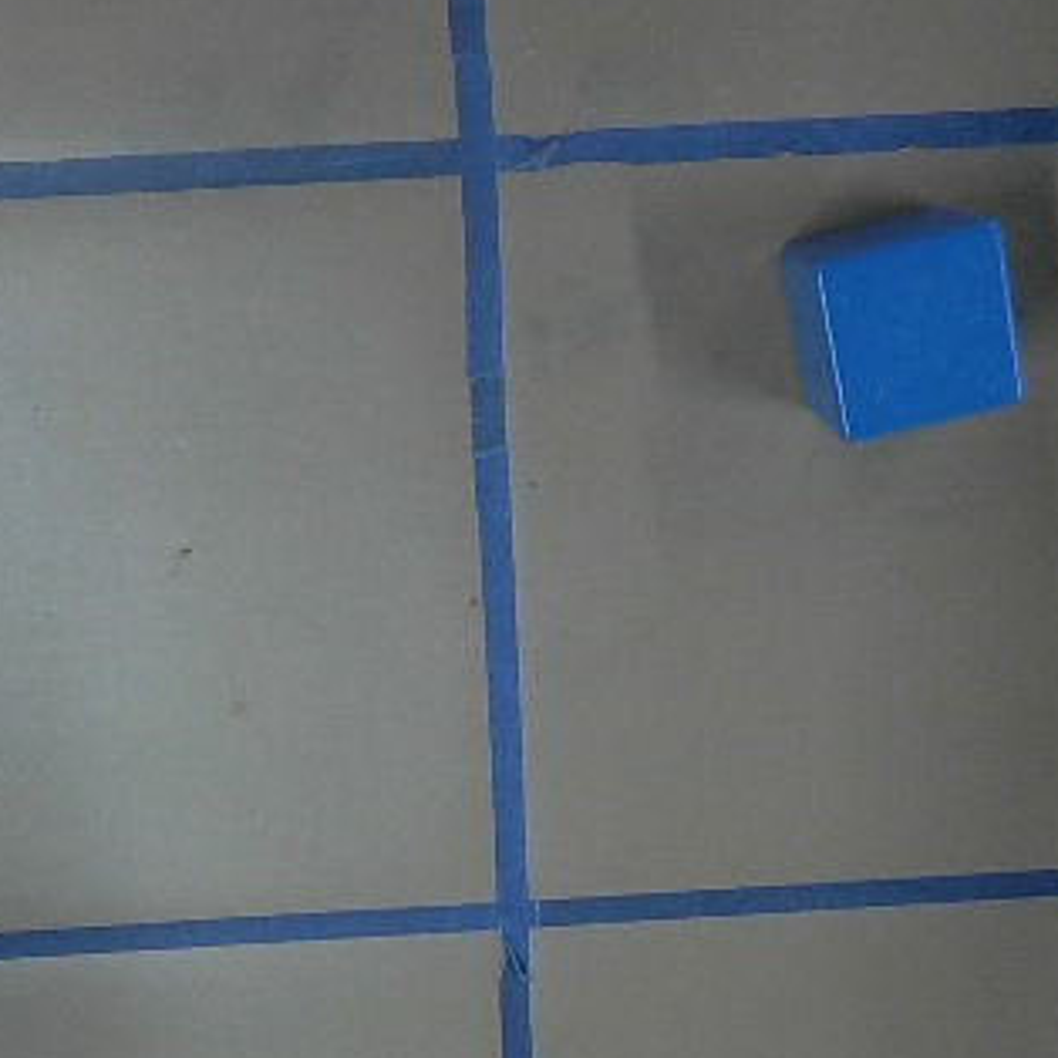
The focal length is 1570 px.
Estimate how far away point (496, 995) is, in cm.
52.5
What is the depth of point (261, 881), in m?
0.508
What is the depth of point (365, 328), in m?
0.452
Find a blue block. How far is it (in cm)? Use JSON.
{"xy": [901, 301], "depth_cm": 40.6}
